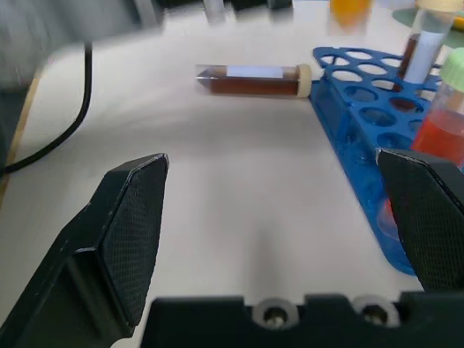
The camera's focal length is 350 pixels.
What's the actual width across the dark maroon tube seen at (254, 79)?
roughly 1.1 inches
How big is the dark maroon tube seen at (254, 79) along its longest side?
I'd say 4.2 inches.
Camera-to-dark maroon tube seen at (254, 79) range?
Approximately 13.1 inches.
